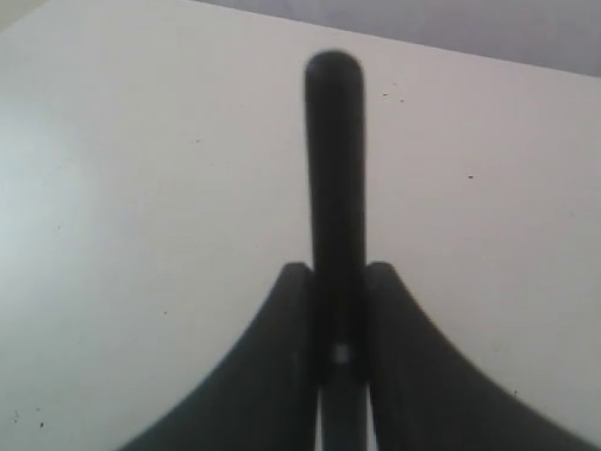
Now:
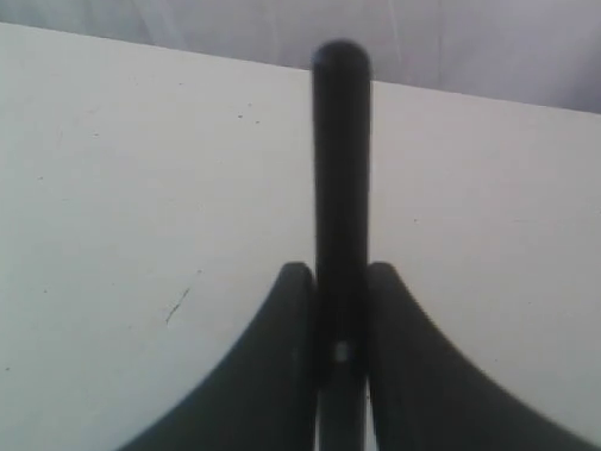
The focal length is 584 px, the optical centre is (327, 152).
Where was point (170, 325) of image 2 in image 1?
hidden
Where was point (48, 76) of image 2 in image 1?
[203, 46]
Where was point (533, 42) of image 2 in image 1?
out of view
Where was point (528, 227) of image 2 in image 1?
out of view
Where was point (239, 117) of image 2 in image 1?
[380, 94]
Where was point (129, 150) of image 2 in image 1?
[273, 119]
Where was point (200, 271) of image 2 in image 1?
hidden
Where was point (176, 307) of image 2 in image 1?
hidden
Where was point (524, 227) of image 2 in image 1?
out of view
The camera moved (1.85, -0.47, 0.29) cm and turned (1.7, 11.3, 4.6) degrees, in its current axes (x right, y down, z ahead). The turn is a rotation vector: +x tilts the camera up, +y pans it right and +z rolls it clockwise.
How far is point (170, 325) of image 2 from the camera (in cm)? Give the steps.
Same point in image 1: hidden, so can't triangulate
Depth: about 38.7 cm
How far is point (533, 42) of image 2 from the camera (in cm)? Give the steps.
Same point in image 1: out of view, so can't triangulate
Depth: about 53.4 cm
